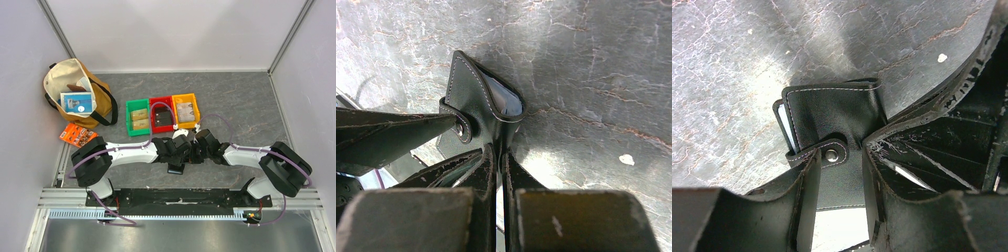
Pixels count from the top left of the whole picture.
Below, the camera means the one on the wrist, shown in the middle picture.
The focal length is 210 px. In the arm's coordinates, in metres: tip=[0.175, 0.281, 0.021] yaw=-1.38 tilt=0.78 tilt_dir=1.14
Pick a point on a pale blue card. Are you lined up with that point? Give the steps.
Pale blue card: at (505, 100)
Going straight down, the gripper lands at: (510, 143)
Offset right in the image ≈ 0.009 m, ignoring height (the point only appears left of the landing spot because of the viewpoint)
Offset up in the image ≈ 0.042 m
Image right, in the arm's axes = (cos(yaw), sin(yaw)) = (cos(-1.38), sin(-1.38)) = (0.190, -0.982)
Image up, in the arm's axes = (-sin(yaw), cos(yaw)) = (0.982, 0.190)
Move = offset right × image right + offset up × image up = 0.009 × (0.190, -0.982) + 0.042 × (0.982, 0.190) = (0.043, -0.001) m
New position = tip + move = (0.175, 0.281) + (0.043, -0.001) = (0.218, 0.280) m
Length of the move = √(0.043² + (-0.001)²) = 0.043 m
Lined up (within 0.02 m)? 0.043 ≥ 0.02, so no
